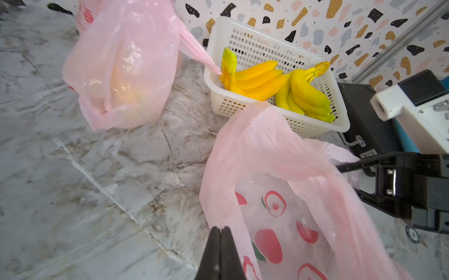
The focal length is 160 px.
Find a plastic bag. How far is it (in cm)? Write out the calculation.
Location: (119, 70)
Edge pixels: (79, 97), (182, 22)
Apparent size = sqrt((182 - 79)^2 + (97 - 22)^2) = 127 px
Real size ≈ 17.9 cm
Depth = focal length * real size / apparent size = 160 * 17.9 / 127 = 22.6 cm
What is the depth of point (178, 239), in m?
0.259
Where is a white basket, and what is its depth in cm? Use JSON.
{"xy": [255, 47], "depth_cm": 46.6}
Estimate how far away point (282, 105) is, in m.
0.440
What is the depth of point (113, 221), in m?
0.244
